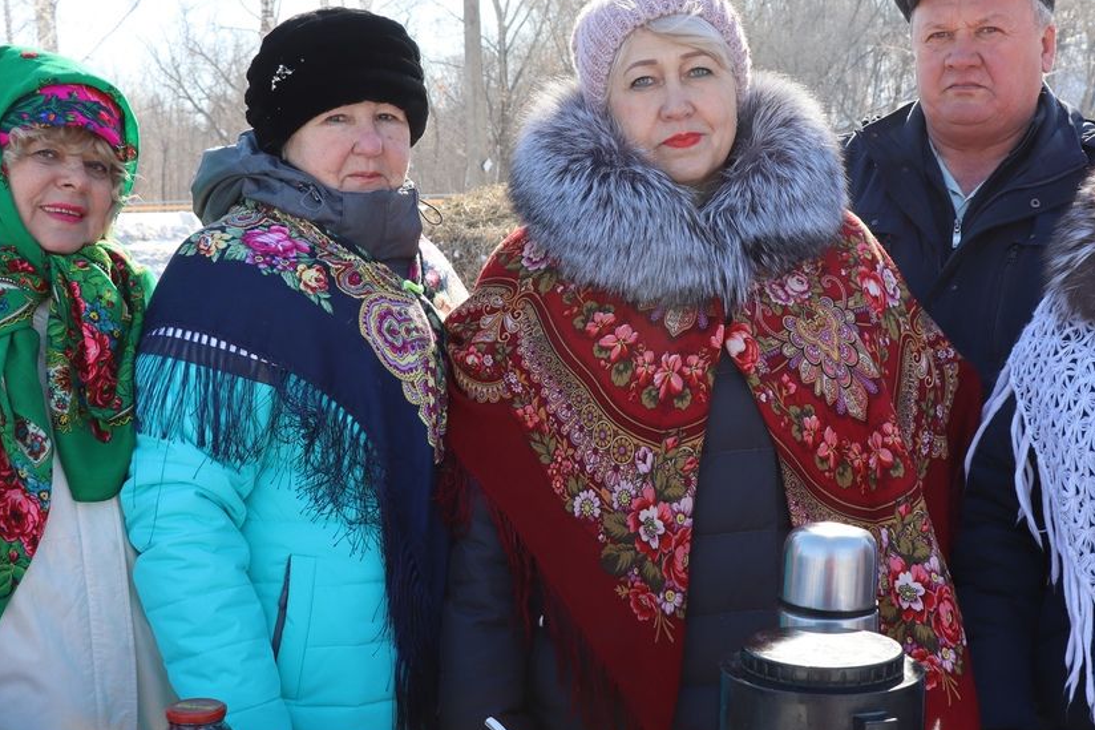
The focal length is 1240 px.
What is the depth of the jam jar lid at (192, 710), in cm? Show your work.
Opposite edges: (165, 711), (227, 711)
Physical size ~ 8.4 cm
Apparent size = 227 - 165 = 62 px
Depth = focal length * physical size / apparent size = 1240 * 8.4 / 62 = 168.0 cm
